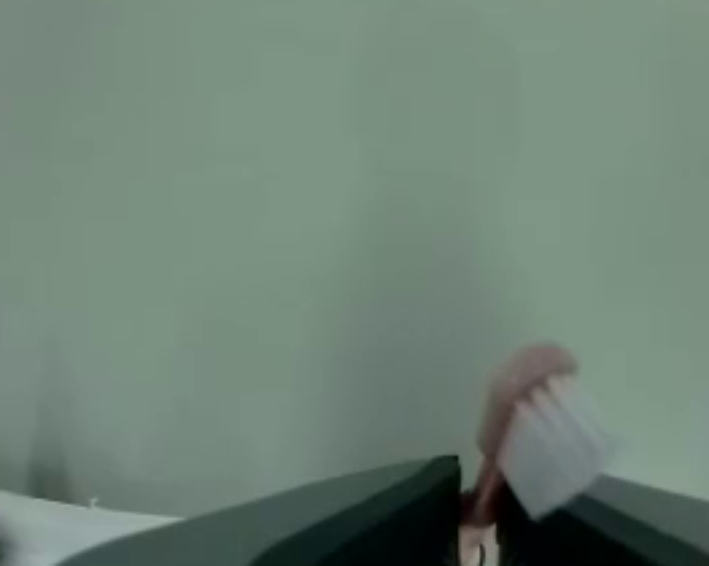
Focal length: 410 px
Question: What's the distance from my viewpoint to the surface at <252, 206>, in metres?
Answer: 0.457 metres.

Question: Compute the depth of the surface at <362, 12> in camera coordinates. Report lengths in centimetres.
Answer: 44.5 centimetres.

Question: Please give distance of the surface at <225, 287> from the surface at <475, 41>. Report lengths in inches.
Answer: 16.8 inches.

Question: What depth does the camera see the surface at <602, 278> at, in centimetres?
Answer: 50.4 centimetres.

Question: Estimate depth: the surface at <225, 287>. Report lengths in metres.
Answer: 0.462 metres.

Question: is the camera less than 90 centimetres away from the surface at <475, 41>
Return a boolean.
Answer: True

